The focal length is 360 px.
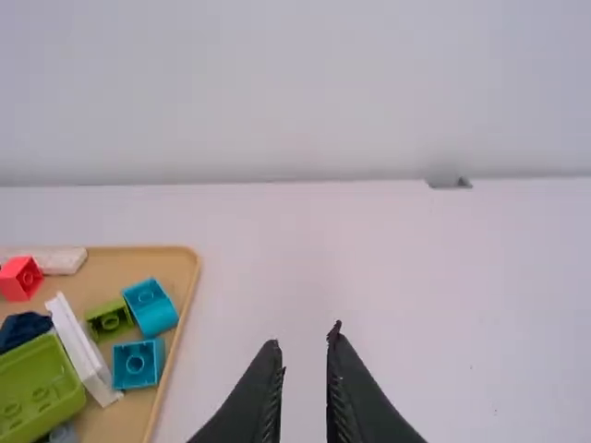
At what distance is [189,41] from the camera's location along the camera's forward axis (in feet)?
1.564

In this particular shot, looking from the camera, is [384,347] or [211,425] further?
[384,347]

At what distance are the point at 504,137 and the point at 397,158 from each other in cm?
17.1

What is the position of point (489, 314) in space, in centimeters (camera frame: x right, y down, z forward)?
(17.9, 8.6, 34.3)

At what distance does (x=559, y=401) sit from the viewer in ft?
0.893

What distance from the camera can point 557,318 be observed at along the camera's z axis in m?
0.339

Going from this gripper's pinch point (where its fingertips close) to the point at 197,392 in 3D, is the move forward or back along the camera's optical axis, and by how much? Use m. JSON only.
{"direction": "forward", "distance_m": 0.182}

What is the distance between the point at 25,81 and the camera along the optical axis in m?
0.493

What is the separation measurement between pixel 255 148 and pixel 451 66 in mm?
307

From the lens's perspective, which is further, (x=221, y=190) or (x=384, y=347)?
(x=221, y=190)

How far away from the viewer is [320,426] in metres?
0.256

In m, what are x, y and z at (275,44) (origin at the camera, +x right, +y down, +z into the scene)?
(-0.038, -0.243, 0.483)

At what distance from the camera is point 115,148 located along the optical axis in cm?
55.1

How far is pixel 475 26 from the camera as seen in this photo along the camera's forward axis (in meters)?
0.478

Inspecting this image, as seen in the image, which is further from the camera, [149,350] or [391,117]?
[391,117]

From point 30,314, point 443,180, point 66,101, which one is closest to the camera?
point 30,314

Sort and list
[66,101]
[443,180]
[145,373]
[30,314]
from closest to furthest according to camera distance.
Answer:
1. [145,373]
2. [30,314]
3. [66,101]
4. [443,180]

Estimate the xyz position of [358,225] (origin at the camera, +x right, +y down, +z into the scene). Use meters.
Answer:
(0.071, 0.001, 0.466)

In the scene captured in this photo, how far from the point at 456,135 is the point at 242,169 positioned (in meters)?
0.342

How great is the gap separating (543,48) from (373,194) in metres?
0.307

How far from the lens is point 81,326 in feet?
0.951

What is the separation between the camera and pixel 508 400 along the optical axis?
10.76 inches

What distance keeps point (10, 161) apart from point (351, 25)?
55.0cm

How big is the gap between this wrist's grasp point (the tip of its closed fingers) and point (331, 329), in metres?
0.226

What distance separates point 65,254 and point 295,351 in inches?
10.87

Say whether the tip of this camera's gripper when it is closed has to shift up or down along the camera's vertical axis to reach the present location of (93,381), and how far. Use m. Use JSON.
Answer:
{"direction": "down", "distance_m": 0.072}

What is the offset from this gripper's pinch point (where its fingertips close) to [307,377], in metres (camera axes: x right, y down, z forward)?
(0.002, 0.088, 0.194)
